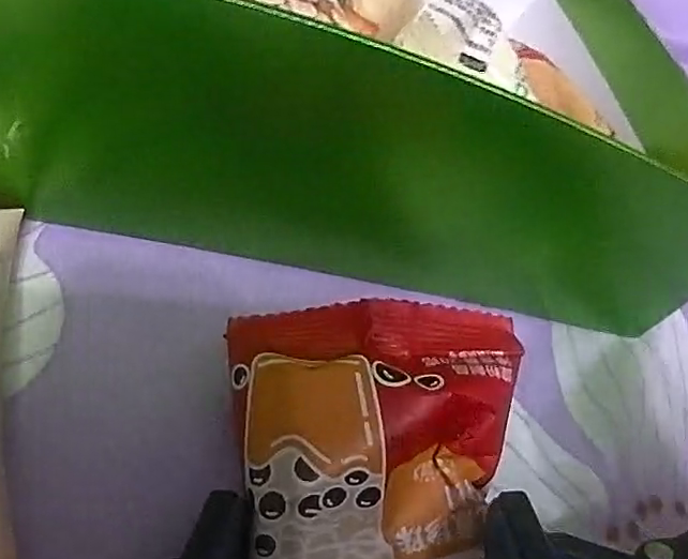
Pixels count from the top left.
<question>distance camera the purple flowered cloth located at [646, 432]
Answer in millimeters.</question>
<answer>197 millimeters from the camera.</answer>
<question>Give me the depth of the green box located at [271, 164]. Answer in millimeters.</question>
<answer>It's 142 millimeters away.</answer>
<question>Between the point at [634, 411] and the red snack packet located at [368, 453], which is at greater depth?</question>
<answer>It would be the point at [634, 411].</answer>
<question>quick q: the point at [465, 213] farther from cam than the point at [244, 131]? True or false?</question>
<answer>True</answer>
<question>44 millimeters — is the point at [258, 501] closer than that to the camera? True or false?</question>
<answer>False</answer>
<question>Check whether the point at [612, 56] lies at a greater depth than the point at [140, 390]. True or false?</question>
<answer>True</answer>
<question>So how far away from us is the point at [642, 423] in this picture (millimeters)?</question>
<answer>Maybe 199 millimeters.</answer>
